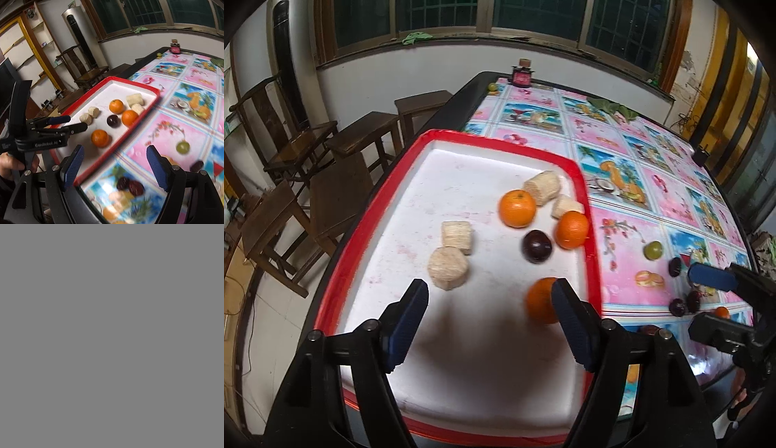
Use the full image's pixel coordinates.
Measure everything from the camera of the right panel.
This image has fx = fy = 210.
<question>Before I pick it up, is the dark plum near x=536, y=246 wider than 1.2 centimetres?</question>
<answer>Yes.</answer>
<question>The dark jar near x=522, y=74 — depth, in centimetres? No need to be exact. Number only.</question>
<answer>49</answer>
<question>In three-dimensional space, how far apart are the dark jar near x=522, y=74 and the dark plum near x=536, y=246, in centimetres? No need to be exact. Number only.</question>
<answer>55</answer>
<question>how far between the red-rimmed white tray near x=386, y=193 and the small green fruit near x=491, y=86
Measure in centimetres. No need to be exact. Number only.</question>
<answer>44</answer>
